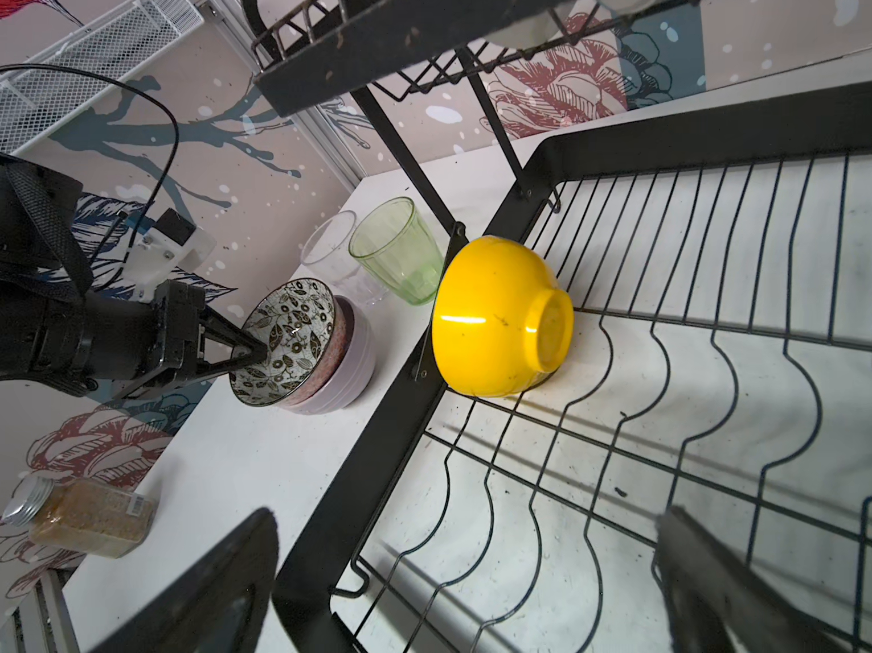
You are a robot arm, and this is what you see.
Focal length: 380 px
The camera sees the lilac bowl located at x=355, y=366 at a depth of 360 millimeters.
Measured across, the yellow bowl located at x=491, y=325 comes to 93 millimeters.
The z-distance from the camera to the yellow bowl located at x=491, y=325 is 232 millimeters.
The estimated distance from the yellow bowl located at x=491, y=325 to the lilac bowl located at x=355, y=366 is 181 millimeters.
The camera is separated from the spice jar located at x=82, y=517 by 400 millimeters.
